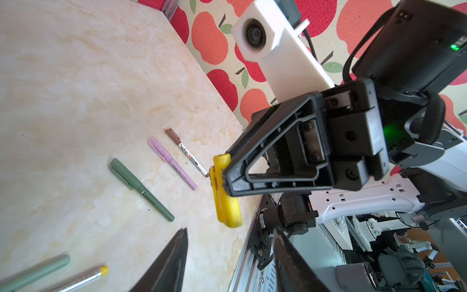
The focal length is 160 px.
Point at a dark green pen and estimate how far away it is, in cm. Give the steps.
Pixel: (119, 169)
Opposite edges: (111, 162), (171, 221)
Span in the image = sqrt((171 - 111)^2 + (221 - 162)^2) = 84 px
Physical span ≈ 13.4 cm
Depth = focal length * physical span / span in the image = 160 * 13.4 / 84 = 25.5 cm
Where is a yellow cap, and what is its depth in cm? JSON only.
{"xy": [104, 270], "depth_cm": 20.1}
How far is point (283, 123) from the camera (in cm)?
11.2
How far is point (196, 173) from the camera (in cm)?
38.4
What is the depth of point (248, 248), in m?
0.390
